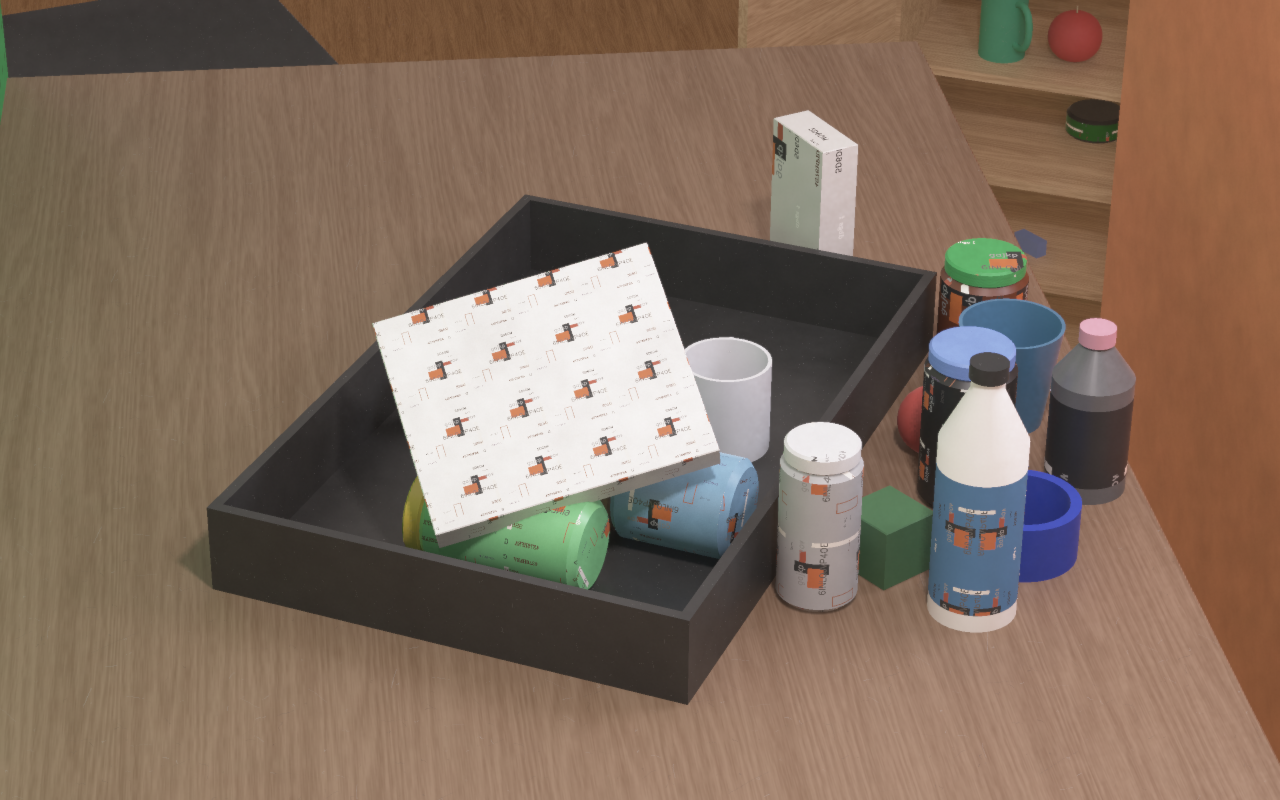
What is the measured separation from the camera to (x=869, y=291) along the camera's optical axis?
8.963ft

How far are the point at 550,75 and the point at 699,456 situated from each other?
1.004 meters

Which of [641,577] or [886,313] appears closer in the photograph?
[641,577]

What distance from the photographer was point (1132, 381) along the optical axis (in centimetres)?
247.6

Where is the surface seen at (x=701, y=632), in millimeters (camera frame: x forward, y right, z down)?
(2258, 45, 172)

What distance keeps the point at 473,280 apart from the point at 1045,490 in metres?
0.581

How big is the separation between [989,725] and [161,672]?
61.9 cm

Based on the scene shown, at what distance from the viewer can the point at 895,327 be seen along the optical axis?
2.617 m

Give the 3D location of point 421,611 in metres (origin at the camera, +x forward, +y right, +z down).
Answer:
(2.319, -0.166, 0.161)

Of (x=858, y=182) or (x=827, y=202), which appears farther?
(x=858, y=182)

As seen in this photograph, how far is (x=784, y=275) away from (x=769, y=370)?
24.0 cm

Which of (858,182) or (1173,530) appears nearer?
(858,182)

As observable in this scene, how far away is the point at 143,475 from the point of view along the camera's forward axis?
2.540m

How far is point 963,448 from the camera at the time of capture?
2276mm

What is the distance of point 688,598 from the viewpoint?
238.0 centimetres

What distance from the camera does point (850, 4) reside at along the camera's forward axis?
4107mm

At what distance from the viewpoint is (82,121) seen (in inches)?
123.96

